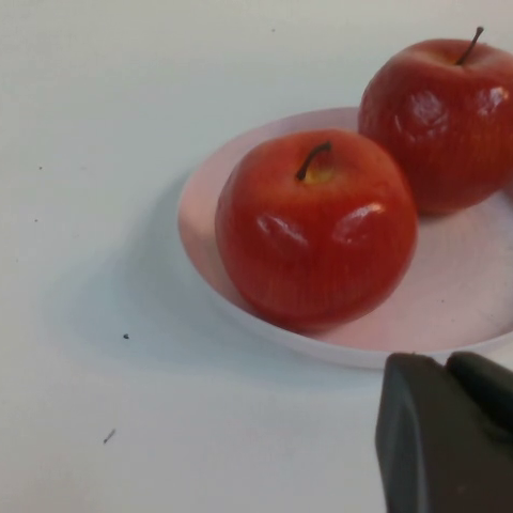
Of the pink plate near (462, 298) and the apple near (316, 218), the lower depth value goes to the apple.
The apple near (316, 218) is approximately 7.5 centimetres in width.
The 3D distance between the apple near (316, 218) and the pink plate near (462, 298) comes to 10.1 centimetres.
